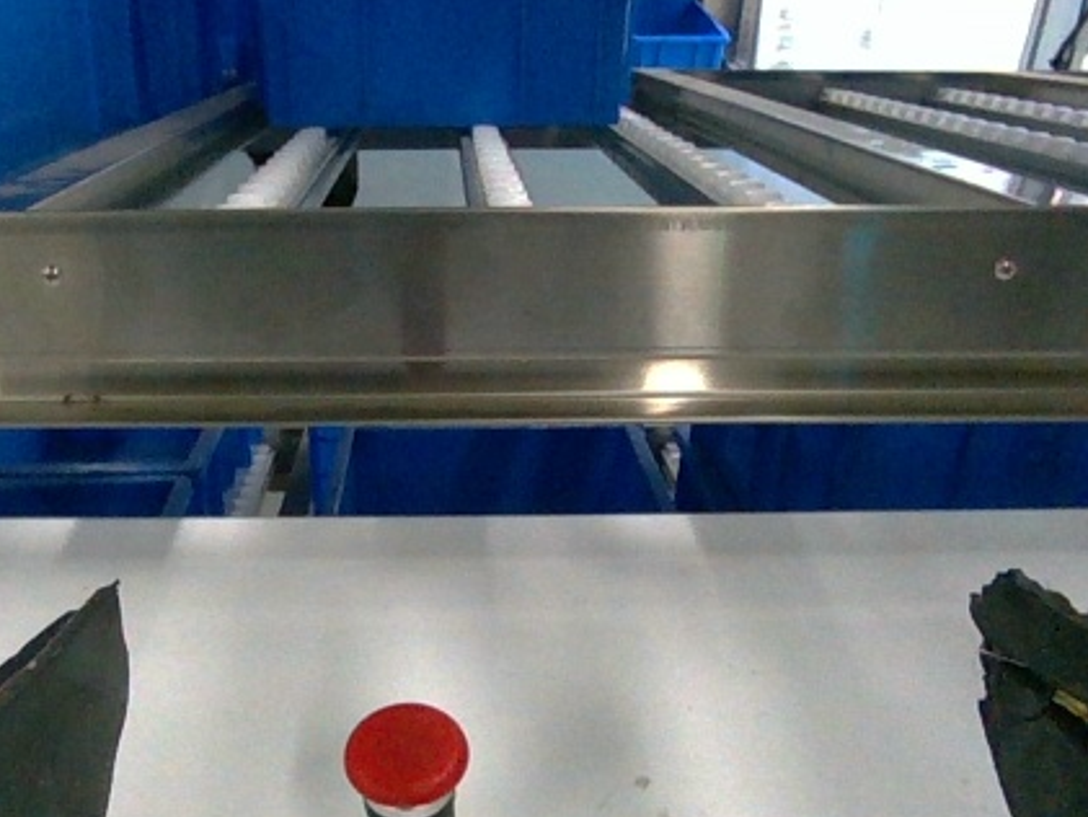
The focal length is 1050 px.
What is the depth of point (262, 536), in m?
0.524
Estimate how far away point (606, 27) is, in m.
0.885
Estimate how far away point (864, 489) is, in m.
0.834
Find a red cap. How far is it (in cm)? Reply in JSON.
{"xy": [409, 751], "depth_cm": 31.7}
